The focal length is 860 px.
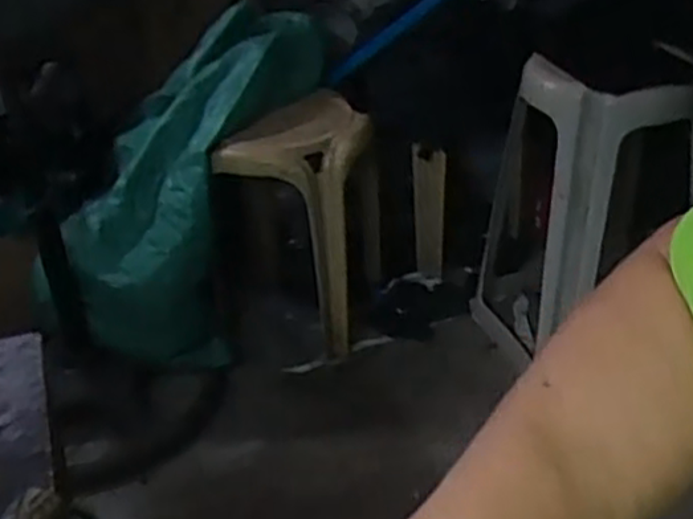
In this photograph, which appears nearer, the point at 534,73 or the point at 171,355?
the point at 534,73

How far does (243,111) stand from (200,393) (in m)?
0.516

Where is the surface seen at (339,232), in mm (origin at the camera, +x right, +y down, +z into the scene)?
(-11, -49, 1559)

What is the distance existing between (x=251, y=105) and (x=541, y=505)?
4.283 feet

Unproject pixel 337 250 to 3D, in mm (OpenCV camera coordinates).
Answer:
(-16, -15, 1543)

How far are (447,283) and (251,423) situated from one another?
21.43 inches

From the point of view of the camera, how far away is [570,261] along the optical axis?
1358 mm

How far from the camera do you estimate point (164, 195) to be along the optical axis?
1.482m

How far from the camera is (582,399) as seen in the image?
0.305 meters

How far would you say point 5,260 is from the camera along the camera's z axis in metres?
1.775

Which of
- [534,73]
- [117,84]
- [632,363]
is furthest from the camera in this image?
[117,84]

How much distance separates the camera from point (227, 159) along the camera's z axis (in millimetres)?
1481

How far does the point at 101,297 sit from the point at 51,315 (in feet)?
0.439

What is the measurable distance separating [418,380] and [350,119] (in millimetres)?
510

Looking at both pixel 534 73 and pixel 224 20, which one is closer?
pixel 534 73

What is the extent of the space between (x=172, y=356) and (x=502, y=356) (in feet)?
1.996

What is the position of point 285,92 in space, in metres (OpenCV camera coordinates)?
(-0.109, -0.302, 1.570)

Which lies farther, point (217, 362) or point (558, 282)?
point (217, 362)

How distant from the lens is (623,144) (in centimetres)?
127.7

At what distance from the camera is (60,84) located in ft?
4.532

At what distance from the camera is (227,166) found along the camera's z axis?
1.491 meters

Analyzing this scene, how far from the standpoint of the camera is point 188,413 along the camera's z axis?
5.063 feet

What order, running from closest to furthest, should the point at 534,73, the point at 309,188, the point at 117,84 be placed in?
the point at 534,73 → the point at 309,188 → the point at 117,84
